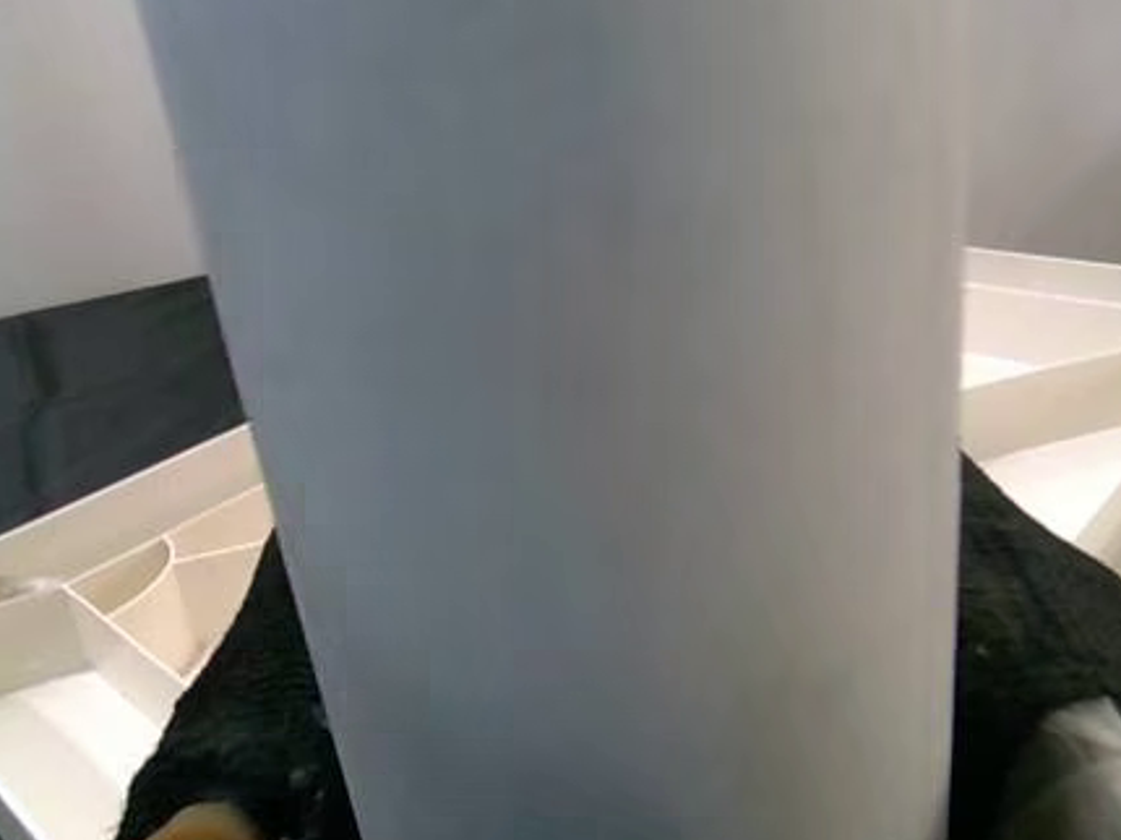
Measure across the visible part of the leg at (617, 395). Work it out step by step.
Real span ≈ 4.3 cm
Endpoints: (246, 404), (958, 387)
Apparent span = √((958 - 246)² + (404 - 387)²) = 712 px
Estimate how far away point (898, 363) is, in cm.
6.2
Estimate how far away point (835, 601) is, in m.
0.061
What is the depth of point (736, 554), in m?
0.060
